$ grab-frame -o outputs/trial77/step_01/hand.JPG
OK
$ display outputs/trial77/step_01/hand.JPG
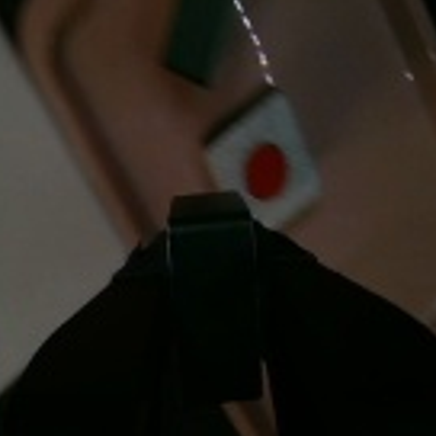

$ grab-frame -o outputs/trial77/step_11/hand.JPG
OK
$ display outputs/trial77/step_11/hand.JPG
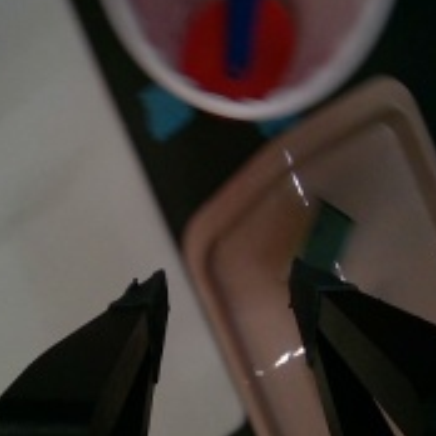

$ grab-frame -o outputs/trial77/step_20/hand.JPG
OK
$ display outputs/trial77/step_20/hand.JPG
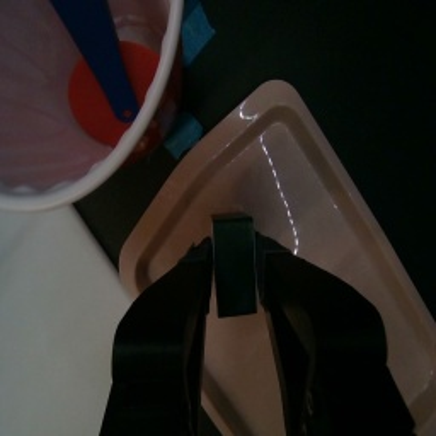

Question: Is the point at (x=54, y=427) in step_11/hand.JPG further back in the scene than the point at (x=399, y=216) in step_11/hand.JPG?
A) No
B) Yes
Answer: A

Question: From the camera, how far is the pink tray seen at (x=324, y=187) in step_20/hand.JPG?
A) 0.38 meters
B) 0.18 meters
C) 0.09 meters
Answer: B

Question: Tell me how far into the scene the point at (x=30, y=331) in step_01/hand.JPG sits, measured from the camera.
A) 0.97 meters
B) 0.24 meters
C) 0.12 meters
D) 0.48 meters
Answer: B

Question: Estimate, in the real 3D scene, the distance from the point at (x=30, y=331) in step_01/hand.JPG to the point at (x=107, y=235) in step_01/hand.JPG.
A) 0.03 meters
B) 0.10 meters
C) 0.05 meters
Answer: C

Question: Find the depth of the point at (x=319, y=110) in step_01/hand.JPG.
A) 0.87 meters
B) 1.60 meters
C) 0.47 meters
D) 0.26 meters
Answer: D

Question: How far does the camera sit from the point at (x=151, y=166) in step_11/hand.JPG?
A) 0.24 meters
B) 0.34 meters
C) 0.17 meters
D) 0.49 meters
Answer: A

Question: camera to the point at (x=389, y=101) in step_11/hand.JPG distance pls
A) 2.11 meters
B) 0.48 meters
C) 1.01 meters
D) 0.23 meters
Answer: D

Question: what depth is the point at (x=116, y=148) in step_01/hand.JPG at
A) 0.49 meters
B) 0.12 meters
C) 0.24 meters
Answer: C

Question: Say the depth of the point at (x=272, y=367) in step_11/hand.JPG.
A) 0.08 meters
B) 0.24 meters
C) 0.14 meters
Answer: B

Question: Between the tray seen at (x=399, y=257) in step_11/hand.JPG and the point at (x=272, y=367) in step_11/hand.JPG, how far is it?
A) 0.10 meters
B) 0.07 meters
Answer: A

